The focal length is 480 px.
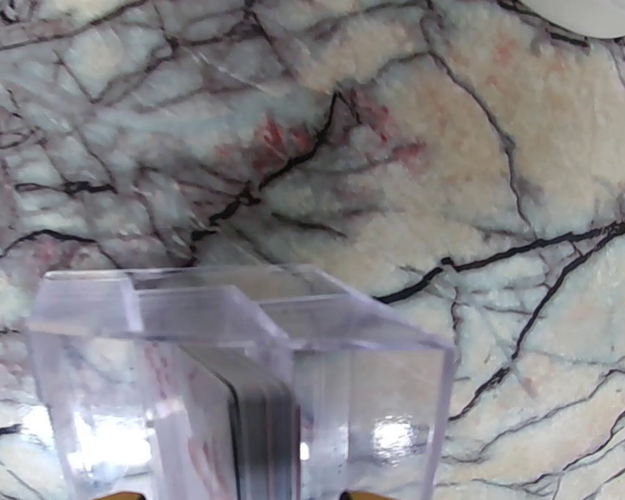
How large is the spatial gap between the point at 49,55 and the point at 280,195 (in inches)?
3.61

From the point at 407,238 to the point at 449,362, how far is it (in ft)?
0.158

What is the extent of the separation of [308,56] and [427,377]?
115 mm

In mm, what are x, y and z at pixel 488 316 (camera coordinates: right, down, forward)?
(63, 23, 160)

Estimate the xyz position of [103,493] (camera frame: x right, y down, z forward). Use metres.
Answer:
(-0.083, 0.102, 0.164)

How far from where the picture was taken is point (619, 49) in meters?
0.146

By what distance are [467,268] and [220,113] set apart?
9.5cm

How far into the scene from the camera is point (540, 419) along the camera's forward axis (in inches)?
6.75

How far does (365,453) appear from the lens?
0.543 ft

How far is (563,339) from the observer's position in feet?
0.541

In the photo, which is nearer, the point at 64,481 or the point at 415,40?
the point at 415,40

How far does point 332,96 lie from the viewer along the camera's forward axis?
14.2 cm

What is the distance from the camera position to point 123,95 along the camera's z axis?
0.447 ft

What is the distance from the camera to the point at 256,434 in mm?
88

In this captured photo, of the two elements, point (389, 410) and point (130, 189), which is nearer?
point (130, 189)

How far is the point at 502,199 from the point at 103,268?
136 mm

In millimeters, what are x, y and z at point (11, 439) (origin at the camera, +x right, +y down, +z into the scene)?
(-123, 82, 157)

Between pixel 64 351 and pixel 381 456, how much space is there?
0.404 ft

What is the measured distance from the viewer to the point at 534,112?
14.8 centimetres

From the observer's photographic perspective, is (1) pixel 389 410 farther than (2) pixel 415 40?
Yes

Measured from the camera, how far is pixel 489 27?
141 millimetres
